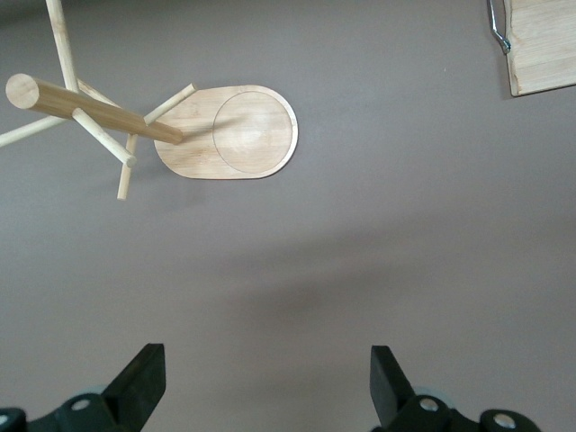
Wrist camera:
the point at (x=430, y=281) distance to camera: 21.1 inches
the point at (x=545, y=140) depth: 19.7 inches
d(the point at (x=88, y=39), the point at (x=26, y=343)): 19.9 inches
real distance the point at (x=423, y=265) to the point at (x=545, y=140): 9.9 inches
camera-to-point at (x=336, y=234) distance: 21.1 inches
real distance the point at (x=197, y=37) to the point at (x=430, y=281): 19.9 inches
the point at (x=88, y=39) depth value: 20.3 inches
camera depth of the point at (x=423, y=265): 21.0 inches
